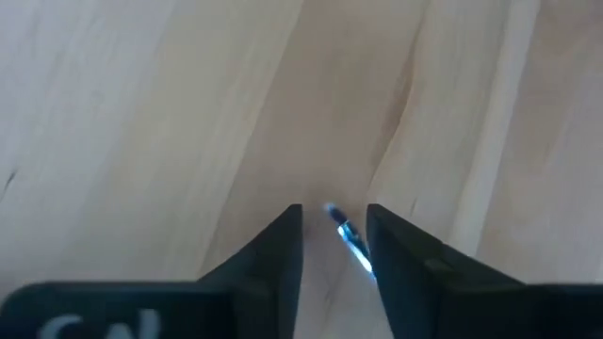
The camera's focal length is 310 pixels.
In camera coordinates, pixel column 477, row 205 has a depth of 5 inches.
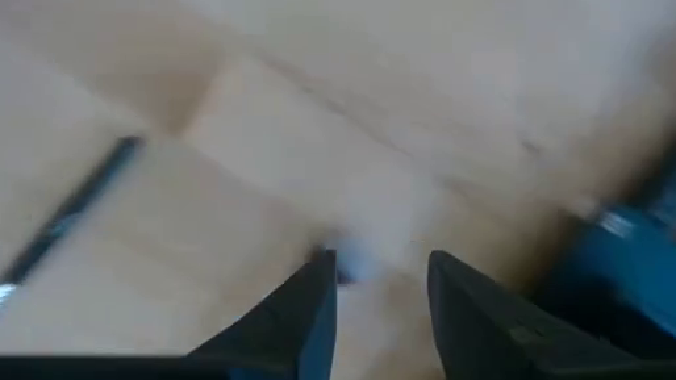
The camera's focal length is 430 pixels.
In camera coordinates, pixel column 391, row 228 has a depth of 8 inches.
